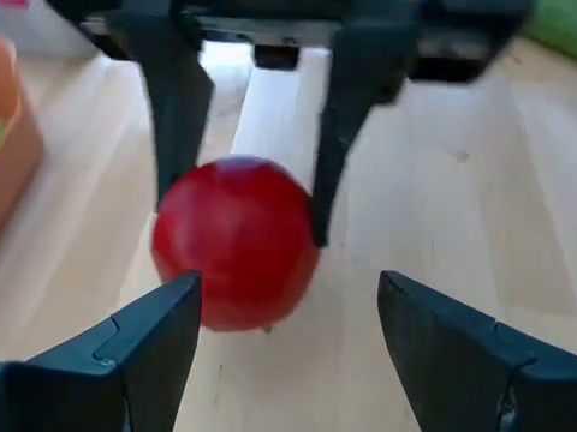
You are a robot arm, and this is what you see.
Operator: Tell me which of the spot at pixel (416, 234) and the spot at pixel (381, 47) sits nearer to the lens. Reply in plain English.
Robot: The spot at pixel (381, 47) is in front.
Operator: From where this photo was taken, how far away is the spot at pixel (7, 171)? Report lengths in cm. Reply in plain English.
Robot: It's roughly 25.4 centimetres from the lens.
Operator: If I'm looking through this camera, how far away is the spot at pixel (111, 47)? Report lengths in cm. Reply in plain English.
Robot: 18.0 centimetres from the camera.
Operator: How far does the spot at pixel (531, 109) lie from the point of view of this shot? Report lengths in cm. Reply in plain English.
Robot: 34.5 centimetres, roughly.
